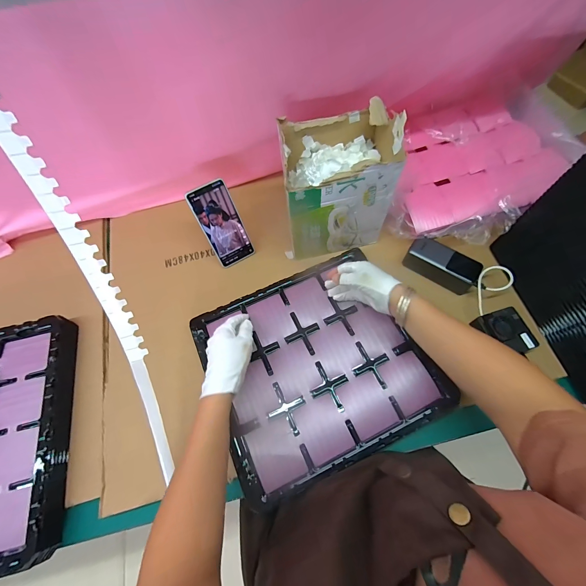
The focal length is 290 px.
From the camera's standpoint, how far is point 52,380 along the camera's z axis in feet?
1.640

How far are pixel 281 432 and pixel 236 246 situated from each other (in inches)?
14.51

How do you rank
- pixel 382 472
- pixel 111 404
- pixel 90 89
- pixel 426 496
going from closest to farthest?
pixel 426 496, pixel 382 472, pixel 90 89, pixel 111 404

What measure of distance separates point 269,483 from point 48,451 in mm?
351

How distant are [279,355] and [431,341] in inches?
10.02

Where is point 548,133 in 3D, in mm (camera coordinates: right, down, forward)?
(541, -337, 614)

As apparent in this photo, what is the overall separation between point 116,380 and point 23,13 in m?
0.556

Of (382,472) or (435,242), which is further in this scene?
(435,242)

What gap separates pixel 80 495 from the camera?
1.523 feet

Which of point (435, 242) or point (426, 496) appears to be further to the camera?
point (435, 242)

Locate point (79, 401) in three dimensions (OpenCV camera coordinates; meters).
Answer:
(-0.386, 0.196, 0.525)

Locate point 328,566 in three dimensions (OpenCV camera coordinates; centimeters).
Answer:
(3.3, 25.2, 26.7)

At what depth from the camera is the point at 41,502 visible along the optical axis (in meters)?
0.423

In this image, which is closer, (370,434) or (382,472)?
(382,472)

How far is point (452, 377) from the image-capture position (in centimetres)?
42.6

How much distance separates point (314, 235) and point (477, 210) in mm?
321

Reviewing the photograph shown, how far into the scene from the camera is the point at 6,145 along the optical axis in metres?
0.281

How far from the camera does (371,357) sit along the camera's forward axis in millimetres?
514

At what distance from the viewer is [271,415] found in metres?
0.482

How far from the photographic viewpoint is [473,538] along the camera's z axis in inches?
9.16

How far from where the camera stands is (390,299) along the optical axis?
464 millimetres

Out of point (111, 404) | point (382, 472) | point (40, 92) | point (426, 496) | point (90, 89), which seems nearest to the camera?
point (426, 496)

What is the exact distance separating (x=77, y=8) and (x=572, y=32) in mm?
907
